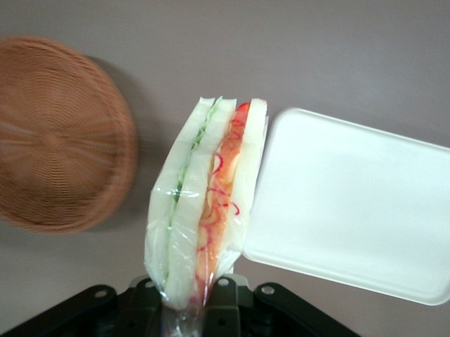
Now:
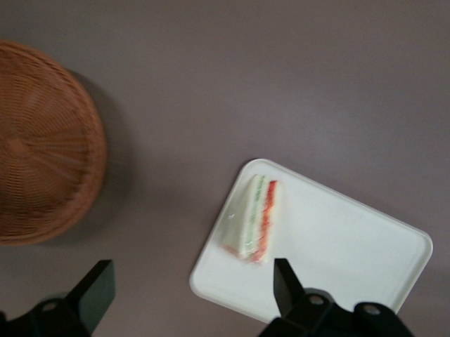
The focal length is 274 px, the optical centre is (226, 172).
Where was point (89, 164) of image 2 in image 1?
[120, 146]
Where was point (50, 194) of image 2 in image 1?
[91, 181]
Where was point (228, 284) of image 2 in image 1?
[279, 245]
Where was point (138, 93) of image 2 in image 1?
[153, 64]
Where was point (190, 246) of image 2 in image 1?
hidden
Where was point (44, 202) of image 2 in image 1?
[88, 190]
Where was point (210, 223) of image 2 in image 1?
hidden
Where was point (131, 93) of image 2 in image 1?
[147, 66]
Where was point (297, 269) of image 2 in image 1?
[351, 221]
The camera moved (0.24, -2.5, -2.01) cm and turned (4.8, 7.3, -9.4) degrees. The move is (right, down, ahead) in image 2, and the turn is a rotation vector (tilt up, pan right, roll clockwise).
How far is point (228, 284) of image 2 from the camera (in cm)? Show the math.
Same point in image 1: (279, 245)
Lens distortion: small
With the camera's turn undone = (279, 245) rotated by (-4.8, -7.3, 9.4) degrees = (230, 274)
Parallax in y = 274 - 284 = -10 px
Pixels from centre = 274 - 172 = 102 px
Depth = (focal length * move down - pixels from centre * move ahead) / parallax = (274 * (-2.5) - 102 * (-2.01)) / (-10) = (-685 - (-205.02)) / (-10) = -479.98 / (-10) = 48.0 cm
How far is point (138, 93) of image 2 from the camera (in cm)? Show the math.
Same point in image 1: (153, 64)
Lens distortion: small
With the camera's turn undone = (153, 64) rotated by (-4.8, -7.3, 9.4) degrees = (134, 73)
Parallax in y = 73 - 93 = -20 px
Pixels from centre = 73 - 172 = -99 px
Depth = (focal length * move down - pixels from centre * move ahead) / parallax = (274 * (-2.5) - (-99) * (-2.01)) / (-20) = (-685 - 198.99) / (-20) = -883.99 / (-20) = 44.2 cm
